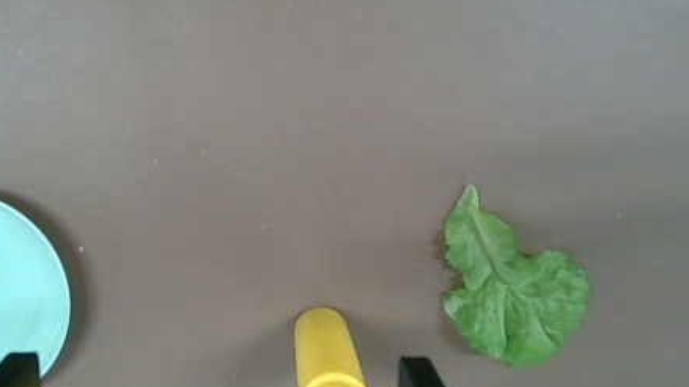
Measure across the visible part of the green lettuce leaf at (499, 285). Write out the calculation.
Physical size ≈ 13.6 cm
Edges: (447, 247), (566, 335)
Size in the image = sqrt((566 - 447)^2 + (335 - 247)^2) = 148 px
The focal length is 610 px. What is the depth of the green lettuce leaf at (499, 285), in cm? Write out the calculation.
Depth = focal length * physical size / size in the image = 610 * 13.6 / 148 = 56.1 cm
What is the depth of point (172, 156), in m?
0.535
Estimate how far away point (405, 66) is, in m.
0.522
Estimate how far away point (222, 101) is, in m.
0.529
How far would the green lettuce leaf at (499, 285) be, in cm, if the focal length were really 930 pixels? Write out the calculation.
Depth = focal length * physical size / size in the image = 930 * 13.6 / 148 = 85.5 cm
